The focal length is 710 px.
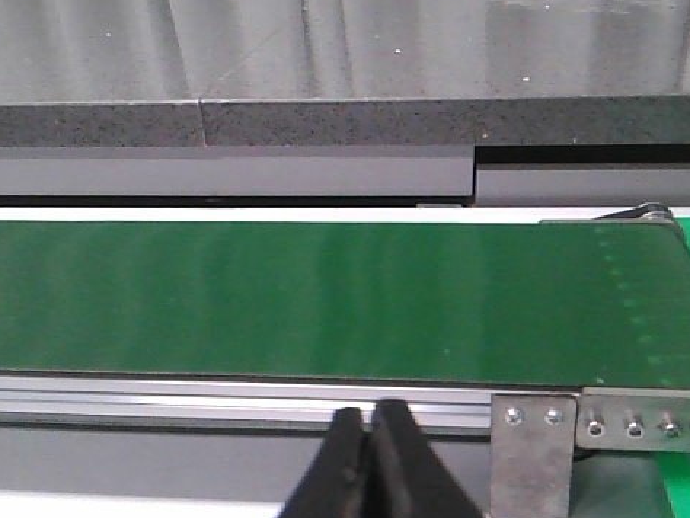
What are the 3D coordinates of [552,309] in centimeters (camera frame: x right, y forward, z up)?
(9.7, 33.5, -2.4)

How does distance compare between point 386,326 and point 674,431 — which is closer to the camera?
point 674,431

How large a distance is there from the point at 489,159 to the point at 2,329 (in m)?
0.392

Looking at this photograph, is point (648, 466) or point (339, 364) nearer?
point (339, 364)

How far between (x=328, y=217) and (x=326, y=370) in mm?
312

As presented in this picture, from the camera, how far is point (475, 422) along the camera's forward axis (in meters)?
0.297

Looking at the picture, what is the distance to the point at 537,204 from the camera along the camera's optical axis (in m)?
0.605

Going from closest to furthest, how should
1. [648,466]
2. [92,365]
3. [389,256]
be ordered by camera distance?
[92,365] → [648,466] → [389,256]

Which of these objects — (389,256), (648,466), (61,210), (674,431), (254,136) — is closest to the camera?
(674,431)

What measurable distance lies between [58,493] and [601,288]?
27.9cm

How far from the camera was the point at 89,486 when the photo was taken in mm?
351

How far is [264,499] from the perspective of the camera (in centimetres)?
33.6

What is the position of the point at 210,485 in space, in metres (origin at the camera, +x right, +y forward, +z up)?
(-0.064, 0.347, -0.109)

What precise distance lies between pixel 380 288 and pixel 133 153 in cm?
34.3

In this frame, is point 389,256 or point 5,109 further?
point 5,109

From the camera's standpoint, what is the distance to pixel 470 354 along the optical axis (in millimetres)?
308

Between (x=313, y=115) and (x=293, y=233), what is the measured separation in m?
0.183

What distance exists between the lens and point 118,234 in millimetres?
431

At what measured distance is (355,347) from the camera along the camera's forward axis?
31.8 centimetres

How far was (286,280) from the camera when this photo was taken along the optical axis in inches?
14.72

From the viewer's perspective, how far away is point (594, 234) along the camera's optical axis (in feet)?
1.307

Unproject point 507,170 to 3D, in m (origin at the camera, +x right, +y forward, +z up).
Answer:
(0.135, 0.593, 0.073)
